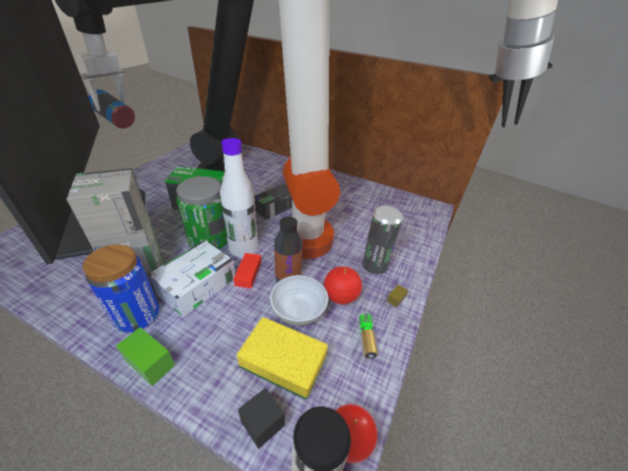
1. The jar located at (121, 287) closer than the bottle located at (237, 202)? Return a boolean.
true
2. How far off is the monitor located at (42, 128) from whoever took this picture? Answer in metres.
Close to 0.50 m.
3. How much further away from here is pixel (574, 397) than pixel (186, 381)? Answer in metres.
About 0.86 m.
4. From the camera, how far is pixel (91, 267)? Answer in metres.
It's about 0.43 m away.
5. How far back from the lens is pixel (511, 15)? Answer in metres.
Somewhere near 0.50 m.
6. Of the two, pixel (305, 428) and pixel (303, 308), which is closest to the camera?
Closer: pixel (305, 428)
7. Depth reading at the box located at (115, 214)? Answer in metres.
0.46 m or so.
